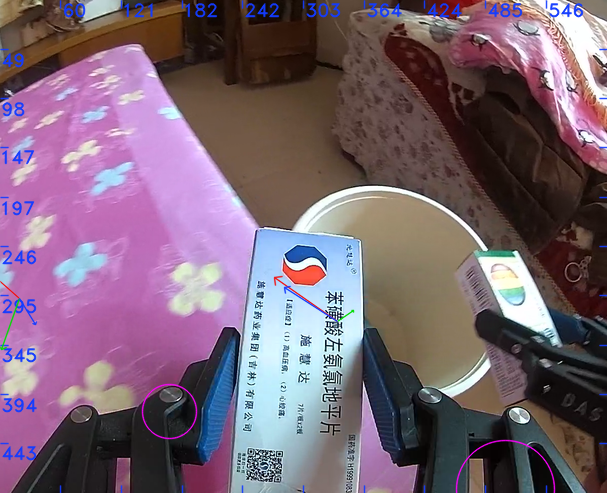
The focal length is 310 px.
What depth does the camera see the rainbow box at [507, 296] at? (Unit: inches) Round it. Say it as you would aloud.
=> Six inches.
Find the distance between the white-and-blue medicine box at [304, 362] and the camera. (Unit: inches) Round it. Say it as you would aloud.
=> Four inches.
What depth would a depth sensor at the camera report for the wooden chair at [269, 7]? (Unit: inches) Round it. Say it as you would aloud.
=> Forty-five inches.
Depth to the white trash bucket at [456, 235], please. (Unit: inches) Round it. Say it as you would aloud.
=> Fifteen inches.
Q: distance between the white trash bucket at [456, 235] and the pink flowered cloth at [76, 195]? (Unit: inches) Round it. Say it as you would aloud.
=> Seventeen inches.
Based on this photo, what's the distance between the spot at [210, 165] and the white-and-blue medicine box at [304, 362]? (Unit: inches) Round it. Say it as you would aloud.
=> Eight inches.
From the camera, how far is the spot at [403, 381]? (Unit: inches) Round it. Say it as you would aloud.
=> Three inches.
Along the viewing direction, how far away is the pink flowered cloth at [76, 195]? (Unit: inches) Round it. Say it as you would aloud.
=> Nine inches.
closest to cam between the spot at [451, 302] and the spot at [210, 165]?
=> The spot at [210, 165].
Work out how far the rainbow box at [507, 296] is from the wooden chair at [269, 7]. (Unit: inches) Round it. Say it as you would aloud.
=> Sixty inches.
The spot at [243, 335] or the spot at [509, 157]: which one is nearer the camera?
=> The spot at [243, 335].
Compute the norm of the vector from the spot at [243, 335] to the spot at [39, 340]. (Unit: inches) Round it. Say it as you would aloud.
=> Six inches.
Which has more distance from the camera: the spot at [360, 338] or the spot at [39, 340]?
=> The spot at [39, 340].
